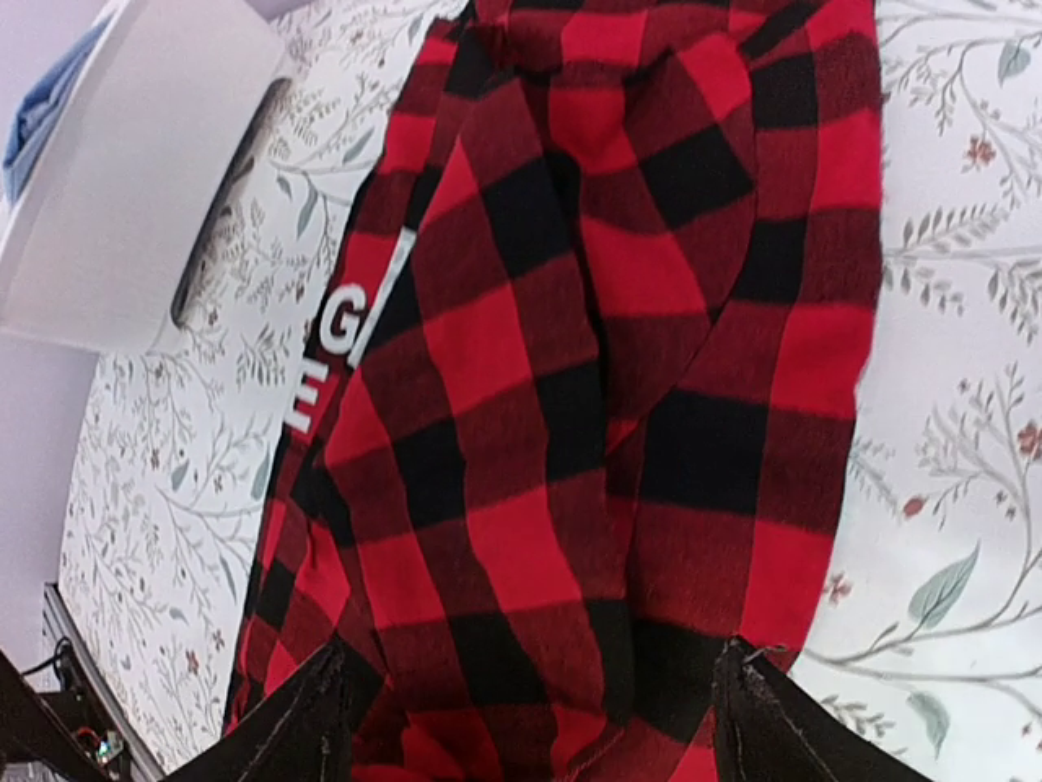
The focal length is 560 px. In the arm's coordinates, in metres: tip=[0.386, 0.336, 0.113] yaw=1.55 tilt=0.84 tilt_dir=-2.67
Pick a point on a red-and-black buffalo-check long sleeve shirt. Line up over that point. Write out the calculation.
Red-and-black buffalo-check long sleeve shirt: pixel (565, 481)
Going straight down, the gripper lands at: (629, 624)
Offset right in the image ≈ -0.018 m
Offset up in the image ≈ 0.042 m
Image right, in the arm's axes = (cos(yaw), sin(yaw)) = (cos(1.55), sin(1.55)) = (0.021, 1.000)
Image up, in the arm's axes = (-sin(yaw), cos(yaw)) = (-1.000, 0.021)
Move = offset right * image right + offset up * image up = -0.018 * (0.021, 1.000) + 0.042 * (-1.000, 0.021) = (-0.042, -0.017) m
Goal = tip + move = (0.386, 0.336) + (-0.042, -0.017) = (0.344, 0.319) m
Length of the move = sqrt((-0.042)^2 + (-0.017)^2) = 0.045 m
Lined up before the move (within 0.02 m)? 0.045 >= 0.02, so no
